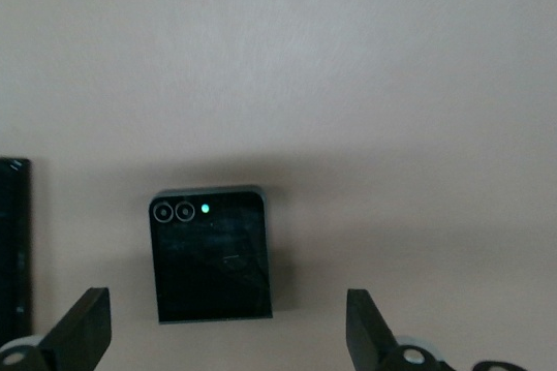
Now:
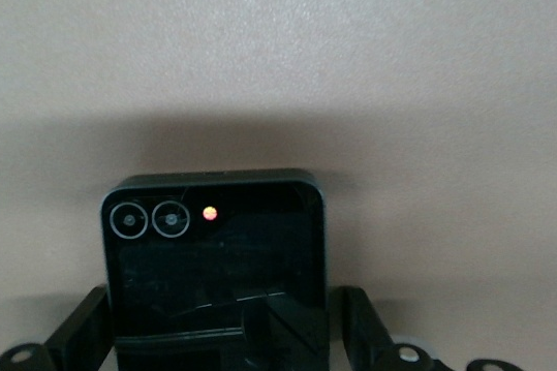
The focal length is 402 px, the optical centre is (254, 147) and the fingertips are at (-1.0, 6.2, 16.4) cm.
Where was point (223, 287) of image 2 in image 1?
[213, 248]
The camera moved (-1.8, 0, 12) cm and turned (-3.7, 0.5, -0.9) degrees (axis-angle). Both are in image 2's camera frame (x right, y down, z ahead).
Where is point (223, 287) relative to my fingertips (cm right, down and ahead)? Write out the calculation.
Match in image 1: (213, 248)
Lens distortion: small
With the camera's turn undone = (213, 248) rotated by (3.7, -0.5, 0.9) degrees = (209, 220)
Shift in y = 220 - 287 = -67 px
Pixels from centre = 220 - 147 = 73 px
Depth = (focal length * move down - pixels from centre * move ahead) / shift = (402 * 0 - 73 * 12) / (-67) = (0 - 876) / (-67) = -876 / (-67) = 13.1 cm
Right of the camera = (x - centre x) * depth / focal length = (223 - 254) * 13.1 / 402 = -1.0 cm
Down from the camera = (y - centre y) * depth / focal length = (287 - 147) * 13.1 / 402 = 4.6 cm
Offset = (right, down, depth) - fingertips = (-1.0, 4.6, 13.1) - (-1.0, 6.2, 16.4) = (0.0, -1.6, -3.3) cm
Between the fingers? no
